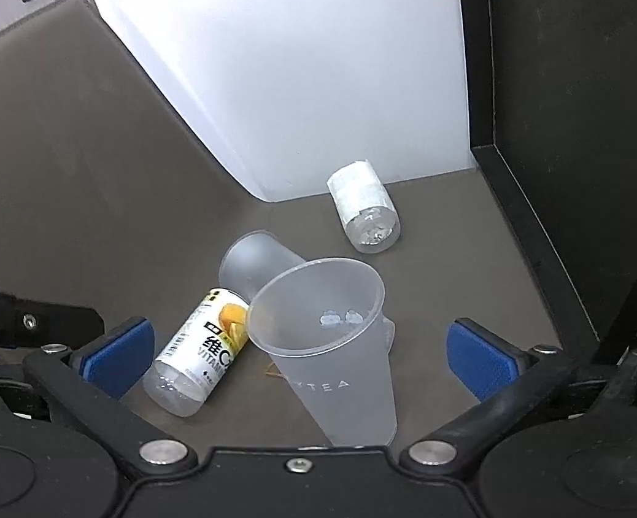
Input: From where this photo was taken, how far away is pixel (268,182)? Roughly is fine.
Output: 65 cm
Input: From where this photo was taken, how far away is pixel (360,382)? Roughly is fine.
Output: 27 cm
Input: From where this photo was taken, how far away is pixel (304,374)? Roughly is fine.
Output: 26 cm
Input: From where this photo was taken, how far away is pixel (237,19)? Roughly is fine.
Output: 47 cm
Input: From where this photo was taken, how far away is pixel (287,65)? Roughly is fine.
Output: 50 cm
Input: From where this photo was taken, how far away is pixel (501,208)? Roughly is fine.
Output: 49 cm
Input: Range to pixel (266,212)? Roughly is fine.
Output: 64 cm
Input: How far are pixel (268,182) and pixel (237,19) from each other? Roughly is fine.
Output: 25 cm
